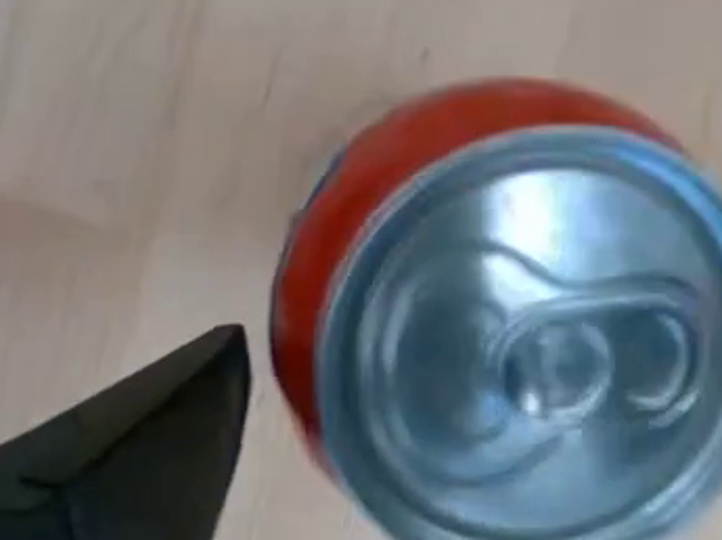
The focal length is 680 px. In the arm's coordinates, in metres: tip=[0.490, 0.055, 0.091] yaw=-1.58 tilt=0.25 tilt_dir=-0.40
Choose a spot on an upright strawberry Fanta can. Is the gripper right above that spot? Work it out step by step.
Upright strawberry Fanta can: pixel (524, 327)
Spot straight below the gripper: (481, 369)
Offset right in the picture ≈ -0.001 m
Offset up in the picture ≈ 0.014 m
Picture right, in the arm's axes = (cos(yaw), sin(yaw)) = (cos(-1.58), sin(-1.58)) = (-0.009, -1.000)
Picture up, in the arm's axes = (-sin(yaw), cos(yaw)) = (1.000, -0.009)
Move = offset right × picture right + offset up × picture up = -0.001 × (-0.009, -1.000) + 0.014 × (1.000, -0.009) = (0.014, 0.001) m
New position = tip + move = (0.490, 0.055) + (0.014, 0.001) = (0.504, 0.056) m
Length of the move = √(0.014² + 0.001²) = 0.014 m
Lined up (within 0.02 m)? 0.014 < 0.02, so yes
